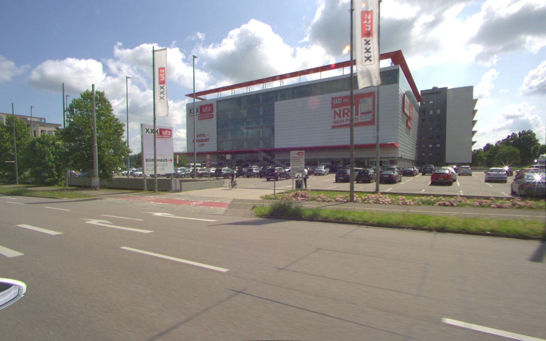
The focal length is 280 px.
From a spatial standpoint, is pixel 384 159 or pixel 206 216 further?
pixel 384 159

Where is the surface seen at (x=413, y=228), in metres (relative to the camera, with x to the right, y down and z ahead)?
(4.09, 1.48, 8.13)

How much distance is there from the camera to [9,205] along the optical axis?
51.7 ft

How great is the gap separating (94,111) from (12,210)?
19.7m

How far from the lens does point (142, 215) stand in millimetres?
11822

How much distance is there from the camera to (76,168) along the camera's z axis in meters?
29.6

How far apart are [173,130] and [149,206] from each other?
12.6 metres

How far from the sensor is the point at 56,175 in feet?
120

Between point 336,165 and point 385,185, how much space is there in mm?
49338

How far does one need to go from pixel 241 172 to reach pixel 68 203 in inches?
1225

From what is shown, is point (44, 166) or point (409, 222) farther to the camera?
point (44, 166)

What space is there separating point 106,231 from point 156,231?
1.41 metres

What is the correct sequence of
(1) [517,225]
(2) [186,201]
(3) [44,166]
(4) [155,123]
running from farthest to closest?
(3) [44,166]
(4) [155,123]
(2) [186,201]
(1) [517,225]

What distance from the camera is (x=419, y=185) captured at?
90.4 feet

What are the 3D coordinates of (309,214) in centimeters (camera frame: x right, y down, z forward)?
(130, 134, 1013)

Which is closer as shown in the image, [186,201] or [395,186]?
[186,201]

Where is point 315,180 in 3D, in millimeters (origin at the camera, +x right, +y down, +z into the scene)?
(5634, 580, 37324)

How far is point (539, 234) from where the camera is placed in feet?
22.3

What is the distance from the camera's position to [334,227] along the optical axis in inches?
337

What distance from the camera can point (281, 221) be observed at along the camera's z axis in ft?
32.9

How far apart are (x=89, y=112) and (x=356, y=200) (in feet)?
94.5

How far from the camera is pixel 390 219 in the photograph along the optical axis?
8.79 meters

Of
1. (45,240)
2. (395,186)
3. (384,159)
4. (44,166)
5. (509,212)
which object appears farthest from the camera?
(384,159)
